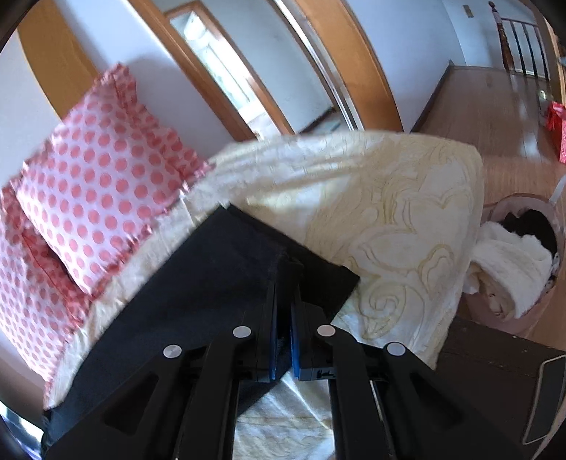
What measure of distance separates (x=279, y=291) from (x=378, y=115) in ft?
4.997

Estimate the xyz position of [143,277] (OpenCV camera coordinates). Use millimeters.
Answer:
(-192, 65, 264)

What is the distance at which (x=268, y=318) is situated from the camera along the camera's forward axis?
0.274 ft

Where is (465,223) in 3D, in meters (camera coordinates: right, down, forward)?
(0.104, -0.004, 0.097)

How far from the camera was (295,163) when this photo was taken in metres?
0.238

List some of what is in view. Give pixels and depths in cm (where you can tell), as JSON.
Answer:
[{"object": "cream bedspread", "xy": [404, 227], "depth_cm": 11.7}, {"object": "pants", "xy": [226, 271]}, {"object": "laundry basket", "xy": [518, 263]}]

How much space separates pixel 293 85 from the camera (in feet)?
7.072

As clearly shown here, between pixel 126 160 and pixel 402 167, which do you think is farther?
pixel 126 160

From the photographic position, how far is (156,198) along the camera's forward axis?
383 millimetres

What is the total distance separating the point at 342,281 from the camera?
112mm

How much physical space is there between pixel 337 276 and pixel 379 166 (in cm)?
10.0

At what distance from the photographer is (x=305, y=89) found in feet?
7.398

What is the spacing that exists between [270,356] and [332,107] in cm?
305.0

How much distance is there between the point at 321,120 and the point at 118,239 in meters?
2.651

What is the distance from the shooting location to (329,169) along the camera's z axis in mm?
194

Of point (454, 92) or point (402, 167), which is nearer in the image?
point (402, 167)

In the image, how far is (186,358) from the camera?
0.063 meters

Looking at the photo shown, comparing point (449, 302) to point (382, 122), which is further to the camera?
point (382, 122)
